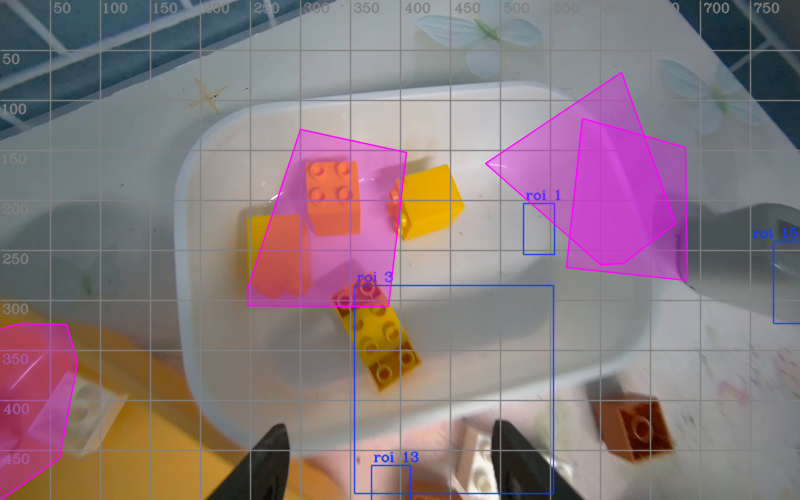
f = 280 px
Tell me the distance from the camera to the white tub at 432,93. 16.6 centimetres
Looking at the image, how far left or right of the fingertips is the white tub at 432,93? 2.7 centimetres to the right
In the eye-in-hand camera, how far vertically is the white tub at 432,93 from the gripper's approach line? 10.0 centimetres up
